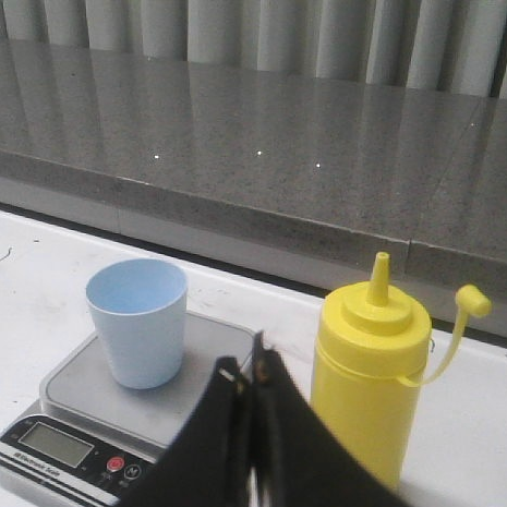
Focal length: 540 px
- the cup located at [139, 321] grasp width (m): 0.06
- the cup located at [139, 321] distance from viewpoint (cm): 37
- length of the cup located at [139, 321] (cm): 10
